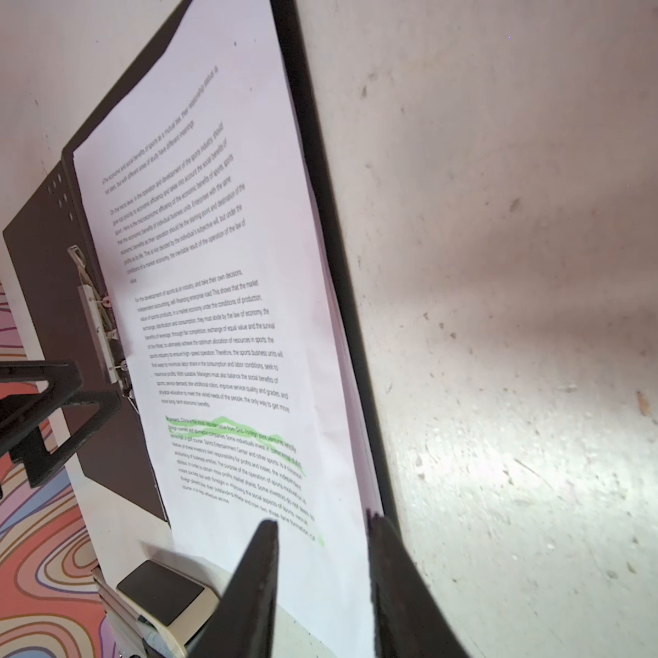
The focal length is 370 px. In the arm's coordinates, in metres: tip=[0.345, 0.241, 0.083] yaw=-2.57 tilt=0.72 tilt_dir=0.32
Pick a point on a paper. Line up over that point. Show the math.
Paper: at (190, 168)
Spot straight below the gripper: (427, 425)
Error right in the picture ≈ -0.137 m
Error up in the picture ≈ 0.094 m
Picture right, in the arm's axes = (cos(yaw), sin(yaw)) = (cos(-2.57), sin(-2.57)) = (-0.841, -0.541)
Picture up, in the arm's axes = (-sin(yaw), cos(yaw)) = (0.541, -0.841)
Move = error right × picture right + error up × picture up = -0.137 × (-0.841, -0.541) + 0.094 × (0.541, -0.841) = (0.166, -0.005) m
Target = tip + move = (0.345, 0.241) + (0.166, -0.005) = (0.511, 0.236) m
Distance to move = √(0.166² + (-0.005)²) = 0.166 m
Already lined up (within 0.02 m)? 0.166 ≥ 0.02, so no
